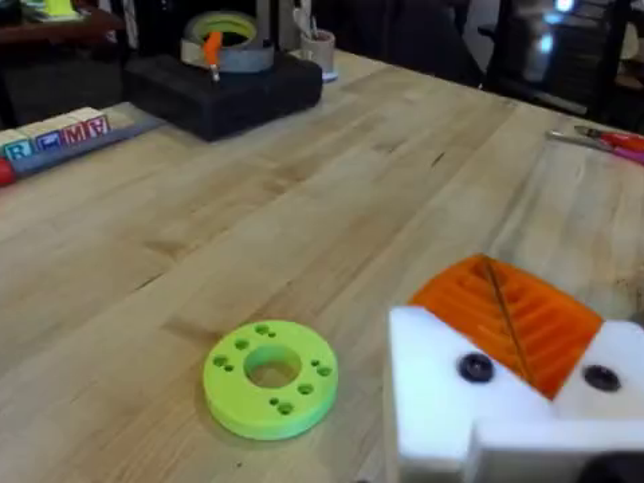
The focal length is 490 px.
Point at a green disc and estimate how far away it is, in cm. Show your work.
Pixel: (267, 413)
Opposite edges: (203, 380), (337, 380)
Size in pixels = 337 − 203 = 134 px
True size ≈ 8.6 cm
Depth = focal length × true size / size in pixels = 490 × 8.6 / 134 = 31.4 cm
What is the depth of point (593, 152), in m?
0.75
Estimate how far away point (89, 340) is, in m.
0.35
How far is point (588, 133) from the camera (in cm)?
80.4
